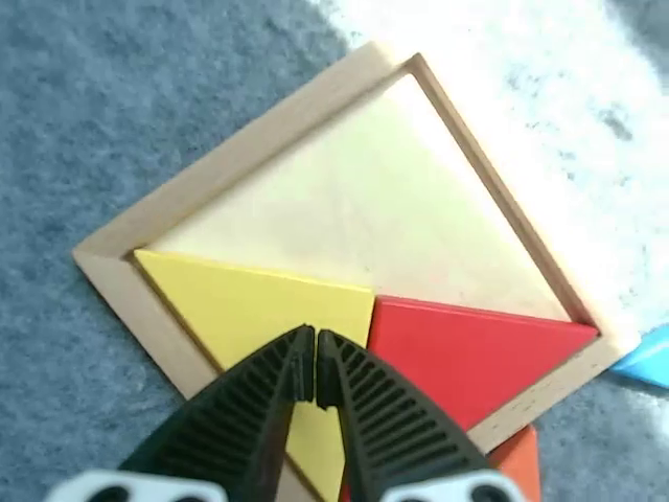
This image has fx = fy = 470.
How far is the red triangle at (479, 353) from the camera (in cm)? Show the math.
True size ≈ 3.6 cm
Edge pixels: (469, 428), (486, 310)
Size in pixels = √((486 − 469)² + (428 − 310)²) = 119 px
Distance from the camera = focal length × true size ÷ size in pixels = 470 × 3.6 ÷ 119 = 14.2 cm
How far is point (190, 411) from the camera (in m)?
0.090
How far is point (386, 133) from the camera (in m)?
0.141
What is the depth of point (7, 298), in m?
0.137
